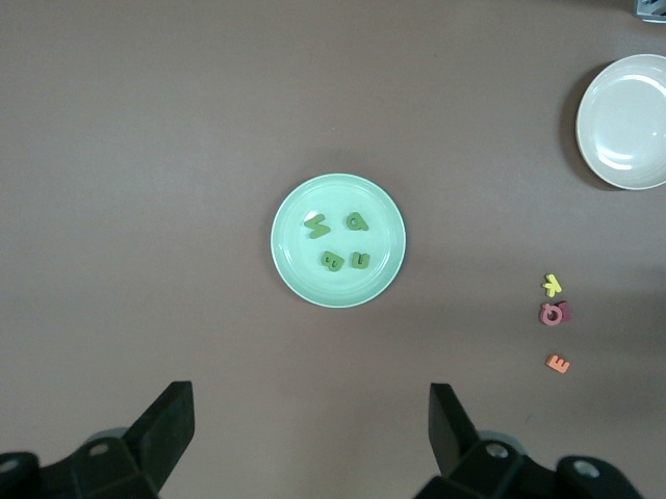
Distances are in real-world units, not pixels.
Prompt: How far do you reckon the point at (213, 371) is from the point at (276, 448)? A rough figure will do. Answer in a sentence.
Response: Between the point at (213, 371) and the point at (276, 448), the distance is 16 cm.

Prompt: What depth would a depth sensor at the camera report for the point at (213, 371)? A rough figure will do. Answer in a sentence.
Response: The camera sees the point at (213, 371) at a depth of 64 cm.

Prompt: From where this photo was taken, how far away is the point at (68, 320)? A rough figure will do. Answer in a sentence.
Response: From where the picture was taken, the point at (68, 320) is about 62 cm away.

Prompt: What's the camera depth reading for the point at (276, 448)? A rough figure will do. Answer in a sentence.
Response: The distance between the lens and the point at (276, 448) is 66 cm.

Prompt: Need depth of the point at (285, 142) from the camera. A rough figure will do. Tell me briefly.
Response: The depth at the point at (285, 142) is 60 cm.

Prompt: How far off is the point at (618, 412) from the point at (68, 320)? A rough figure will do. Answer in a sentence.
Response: distance from the point at (68, 320) to the point at (618, 412) is roughly 91 cm

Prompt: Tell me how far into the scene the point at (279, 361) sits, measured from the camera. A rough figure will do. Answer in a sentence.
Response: In camera coordinates, the point at (279, 361) has a depth of 64 cm.

